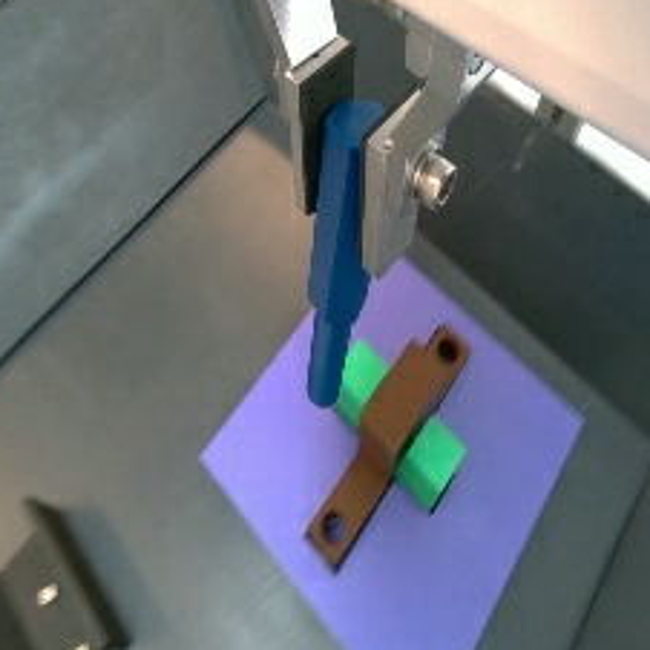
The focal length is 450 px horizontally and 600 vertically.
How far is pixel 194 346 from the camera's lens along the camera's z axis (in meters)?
0.473

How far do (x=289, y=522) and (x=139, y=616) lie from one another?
152mm

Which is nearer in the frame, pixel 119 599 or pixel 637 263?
pixel 637 263

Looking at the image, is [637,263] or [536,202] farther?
[536,202]

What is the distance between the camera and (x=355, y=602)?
0.337 meters

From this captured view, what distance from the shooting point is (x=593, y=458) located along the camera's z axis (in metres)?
0.416

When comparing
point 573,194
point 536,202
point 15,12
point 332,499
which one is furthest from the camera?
point 15,12

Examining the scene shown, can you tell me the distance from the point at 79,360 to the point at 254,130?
0.292m

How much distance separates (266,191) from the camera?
0.540 m

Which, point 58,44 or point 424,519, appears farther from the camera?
point 58,44

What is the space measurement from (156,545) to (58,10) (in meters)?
0.428

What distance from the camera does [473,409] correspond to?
1.255ft

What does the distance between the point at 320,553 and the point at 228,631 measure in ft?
0.349

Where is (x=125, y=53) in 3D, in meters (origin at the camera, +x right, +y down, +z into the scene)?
(-0.228, -0.233, 0.505)

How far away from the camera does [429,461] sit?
315mm

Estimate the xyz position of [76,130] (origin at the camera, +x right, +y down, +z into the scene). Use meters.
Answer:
(-0.273, -0.160, 0.487)

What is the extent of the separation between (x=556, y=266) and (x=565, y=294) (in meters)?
0.023

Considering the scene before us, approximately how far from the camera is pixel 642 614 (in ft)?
1.130

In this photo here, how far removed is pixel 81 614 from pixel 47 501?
11.7cm

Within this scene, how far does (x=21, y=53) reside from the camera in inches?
18.08

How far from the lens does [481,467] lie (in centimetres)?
36.6

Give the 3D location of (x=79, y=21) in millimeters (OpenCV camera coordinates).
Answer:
(-268, -249, 481)

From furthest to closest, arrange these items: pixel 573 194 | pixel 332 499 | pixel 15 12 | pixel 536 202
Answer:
pixel 15 12 → pixel 536 202 → pixel 573 194 → pixel 332 499
